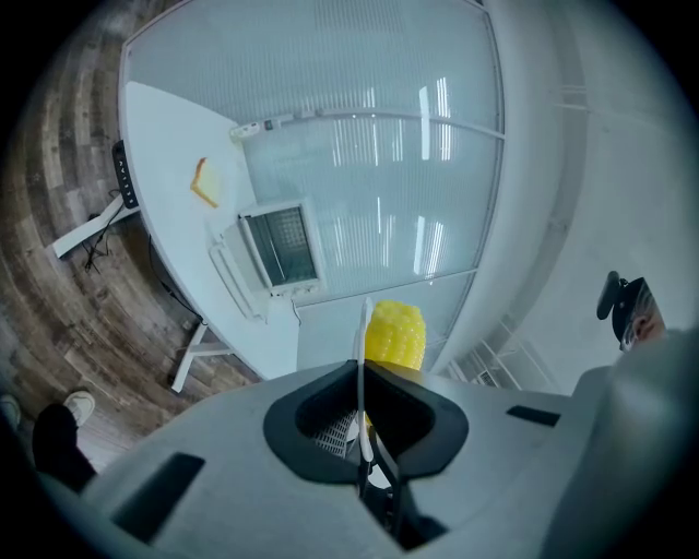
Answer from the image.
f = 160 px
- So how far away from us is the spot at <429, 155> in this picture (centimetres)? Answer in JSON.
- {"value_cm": 73.8}
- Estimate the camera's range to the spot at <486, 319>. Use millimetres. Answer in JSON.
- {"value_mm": 1942}
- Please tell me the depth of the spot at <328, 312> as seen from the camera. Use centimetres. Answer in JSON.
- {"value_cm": 123.1}
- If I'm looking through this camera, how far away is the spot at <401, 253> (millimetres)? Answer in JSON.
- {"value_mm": 1068}
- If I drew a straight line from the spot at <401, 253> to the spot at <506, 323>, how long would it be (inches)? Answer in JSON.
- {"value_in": 97.7}
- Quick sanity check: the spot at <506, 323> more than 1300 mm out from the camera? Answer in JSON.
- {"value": true}
